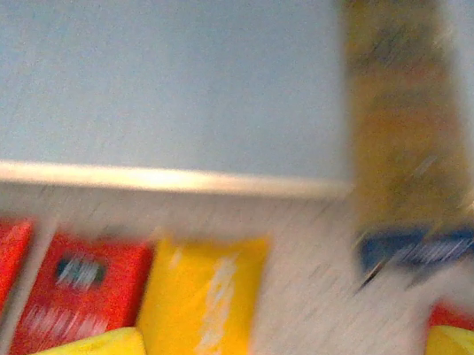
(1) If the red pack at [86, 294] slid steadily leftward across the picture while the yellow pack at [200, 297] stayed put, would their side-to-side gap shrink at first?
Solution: No
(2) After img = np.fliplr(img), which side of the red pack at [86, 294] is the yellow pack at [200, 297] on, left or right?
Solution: Left
